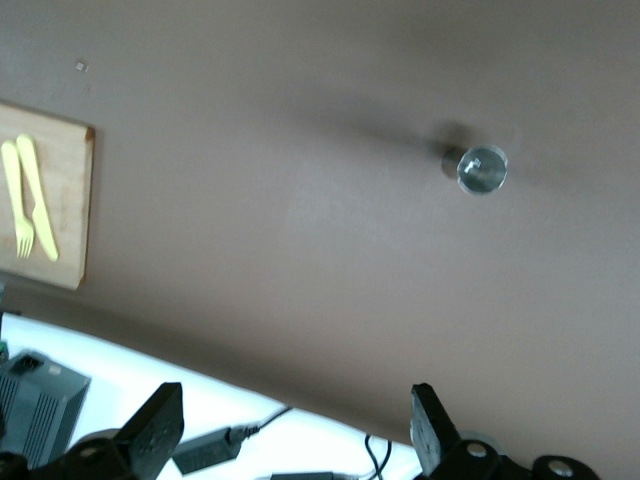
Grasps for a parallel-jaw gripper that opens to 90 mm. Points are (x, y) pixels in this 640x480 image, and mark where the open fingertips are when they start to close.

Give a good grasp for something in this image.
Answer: [[464, 199], [487, 136]]

